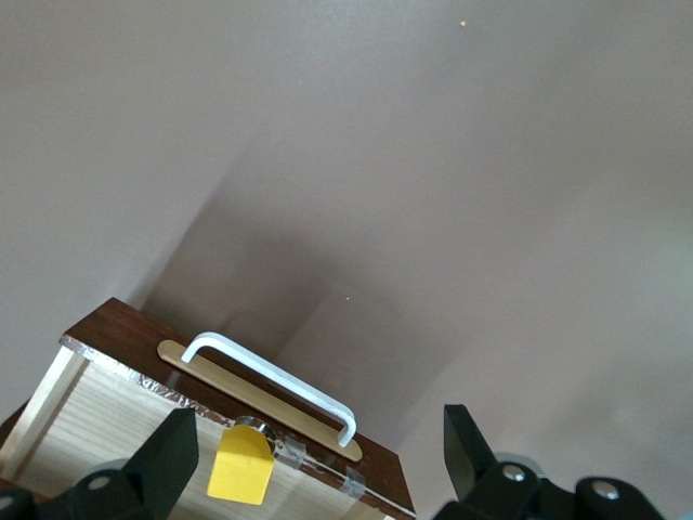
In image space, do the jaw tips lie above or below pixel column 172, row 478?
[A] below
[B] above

[B] above

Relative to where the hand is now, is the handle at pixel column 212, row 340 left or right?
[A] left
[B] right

[A] left

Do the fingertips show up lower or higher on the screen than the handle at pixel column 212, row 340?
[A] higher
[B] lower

[B] lower

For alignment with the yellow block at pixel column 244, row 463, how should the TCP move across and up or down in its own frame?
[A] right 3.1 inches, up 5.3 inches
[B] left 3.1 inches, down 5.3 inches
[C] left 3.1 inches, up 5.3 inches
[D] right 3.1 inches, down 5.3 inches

[B] left 3.1 inches, down 5.3 inches

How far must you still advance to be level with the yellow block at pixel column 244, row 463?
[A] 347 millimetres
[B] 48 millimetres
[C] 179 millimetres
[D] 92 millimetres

[C] 179 millimetres

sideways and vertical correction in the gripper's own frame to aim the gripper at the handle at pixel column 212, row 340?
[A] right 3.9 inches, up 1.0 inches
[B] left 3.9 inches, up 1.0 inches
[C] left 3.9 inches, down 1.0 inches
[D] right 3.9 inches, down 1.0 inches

[C] left 3.9 inches, down 1.0 inches

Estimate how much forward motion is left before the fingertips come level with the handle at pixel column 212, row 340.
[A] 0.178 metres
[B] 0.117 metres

[A] 0.178 metres

